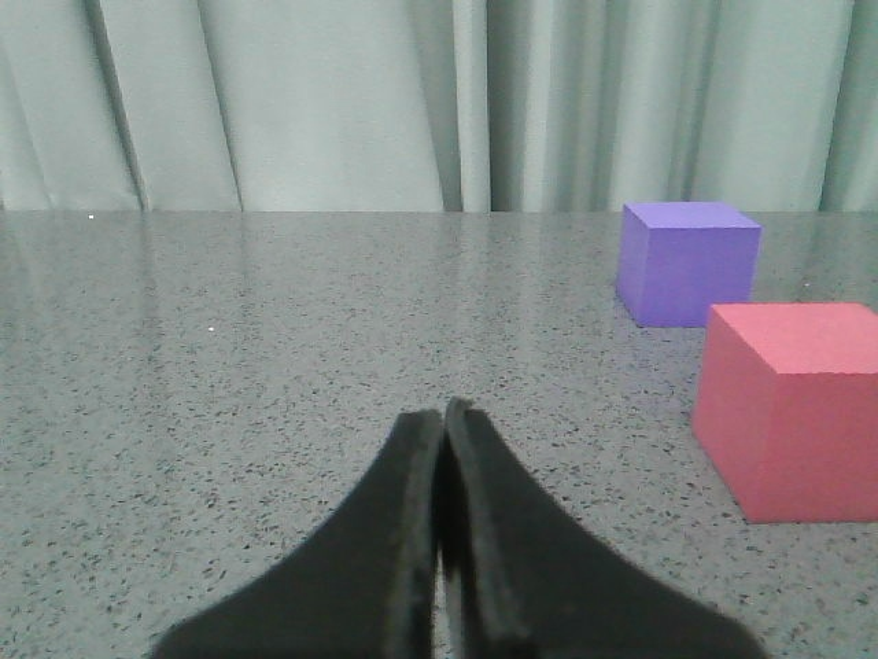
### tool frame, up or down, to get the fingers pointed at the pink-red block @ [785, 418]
It's down in the gripper's frame.

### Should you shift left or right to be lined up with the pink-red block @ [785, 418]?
My answer: right.

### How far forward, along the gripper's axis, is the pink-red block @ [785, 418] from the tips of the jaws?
9.8 centimetres ahead.

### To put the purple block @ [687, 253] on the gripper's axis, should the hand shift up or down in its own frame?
You'd move down.

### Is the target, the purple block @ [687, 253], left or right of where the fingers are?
For the purple block @ [687, 253], it's right.

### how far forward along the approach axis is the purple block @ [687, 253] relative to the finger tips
Approximately 26.2 centimetres.

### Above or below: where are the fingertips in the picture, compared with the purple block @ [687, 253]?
The fingertips appear below the purple block @ [687, 253] in the picture.

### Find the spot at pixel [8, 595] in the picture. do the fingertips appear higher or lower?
In the picture, the fingertips appear higher than the spot at pixel [8, 595].

